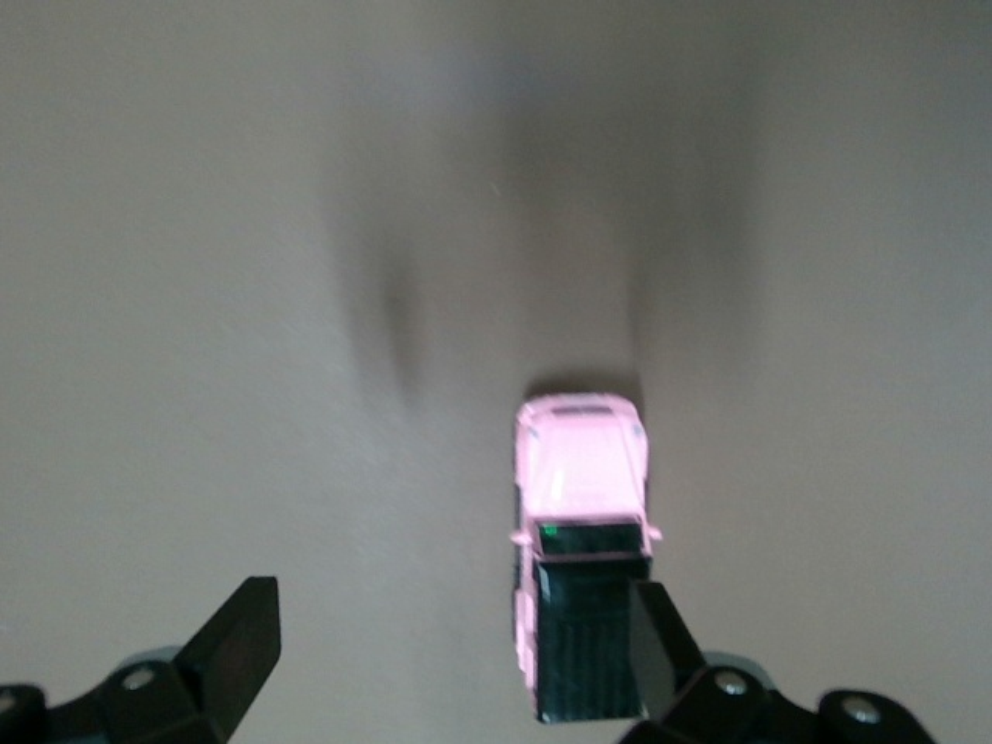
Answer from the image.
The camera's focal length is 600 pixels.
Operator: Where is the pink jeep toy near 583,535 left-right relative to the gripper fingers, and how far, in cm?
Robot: right 4.2 cm
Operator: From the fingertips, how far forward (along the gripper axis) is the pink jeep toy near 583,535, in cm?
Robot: 5.6 cm
